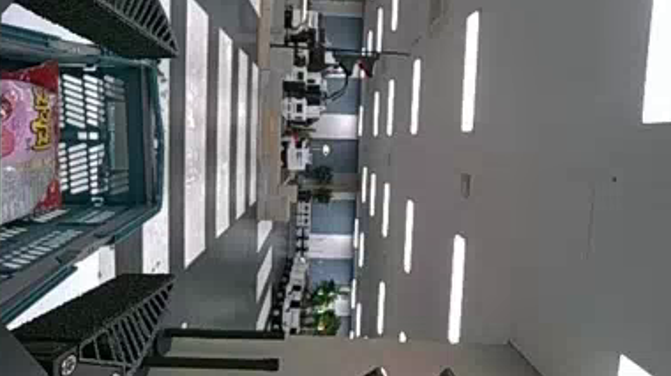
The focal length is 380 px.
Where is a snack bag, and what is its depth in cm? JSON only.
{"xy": [29, 85], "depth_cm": 40.3}
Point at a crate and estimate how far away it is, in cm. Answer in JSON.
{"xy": [110, 110], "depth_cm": 49.1}
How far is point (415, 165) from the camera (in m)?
6.359
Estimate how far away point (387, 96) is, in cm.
907.8
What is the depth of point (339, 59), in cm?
643.3
